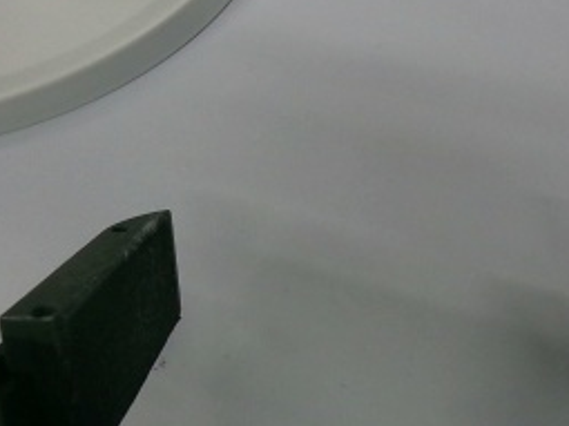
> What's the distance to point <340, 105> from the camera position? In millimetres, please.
136 millimetres or so.
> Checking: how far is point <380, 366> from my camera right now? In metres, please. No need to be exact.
Close to 0.10 metres.
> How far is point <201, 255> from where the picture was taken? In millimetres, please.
122 millimetres.
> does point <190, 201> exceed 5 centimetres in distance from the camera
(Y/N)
Y.
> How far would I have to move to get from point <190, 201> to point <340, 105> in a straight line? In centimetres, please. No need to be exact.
I get 5 centimetres.
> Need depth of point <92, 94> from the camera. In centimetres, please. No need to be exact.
14 centimetres.
